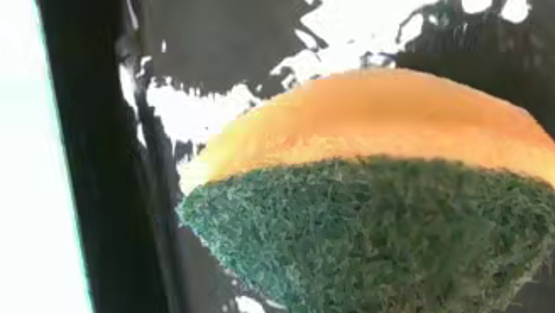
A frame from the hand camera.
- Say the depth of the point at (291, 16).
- It's about 6.9 in away.
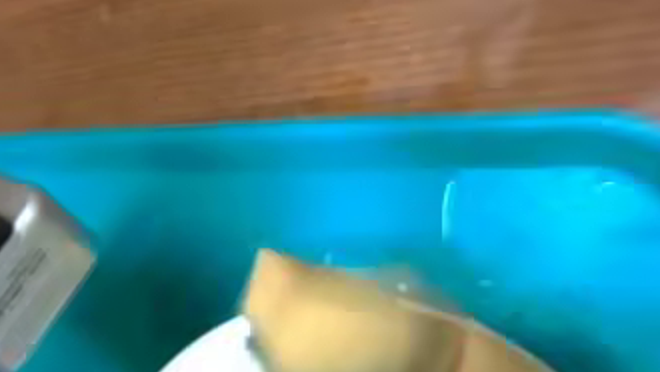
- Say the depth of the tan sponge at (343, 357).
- It's about 7.1 in away.
